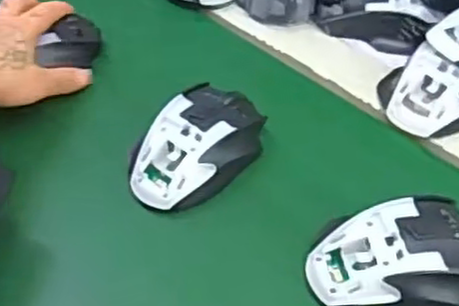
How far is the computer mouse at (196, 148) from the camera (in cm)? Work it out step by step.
Opposite edges: (136, 200), (247, 98)
Actual size ≈ 11.2 cm
Size in pixels = √((247 − 136)² + (200 − 98)²) = 151 px
Focal length ≈ 710 px
Distance from the camera = focal length × actual size ÷ size in pixels = 710 × 11.2 ÷ 151 = 52.7 cm
